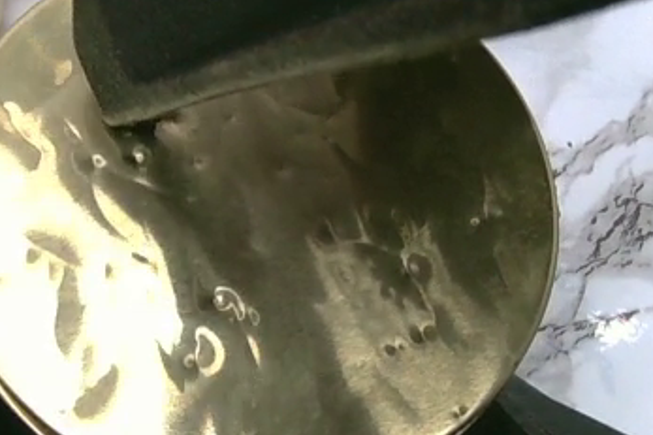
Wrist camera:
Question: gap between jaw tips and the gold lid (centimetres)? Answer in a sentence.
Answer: I'd put it at 5.9 cm.

